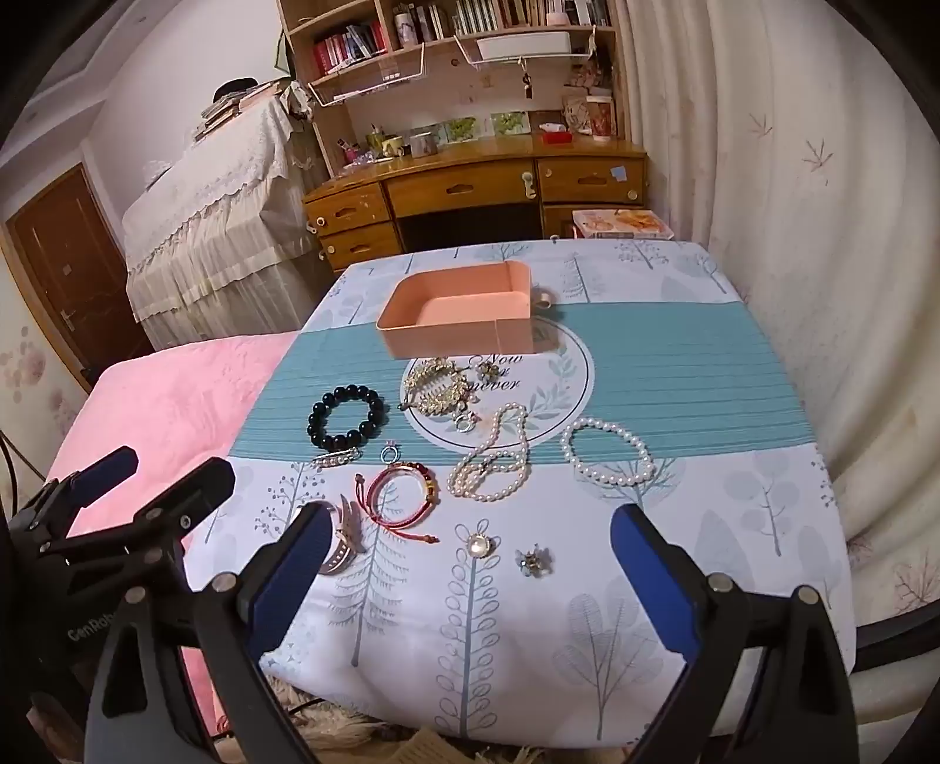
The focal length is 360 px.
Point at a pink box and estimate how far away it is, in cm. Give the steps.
Pixel: (474, 308)
Edges: (381, 313), (530, 306)
Size in the image = √((530 - 381)² + (313 - 306)²) = 149 px
True size ≈ 18.7 cm
Distance = focal length · true size / size in the image = 360 · 18.7 / 149 = 45.2 cm
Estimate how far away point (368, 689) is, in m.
0.195
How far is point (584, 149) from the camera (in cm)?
83.8
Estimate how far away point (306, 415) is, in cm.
39.2
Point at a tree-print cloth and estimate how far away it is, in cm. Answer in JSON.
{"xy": [455, 643], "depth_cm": 21.3}
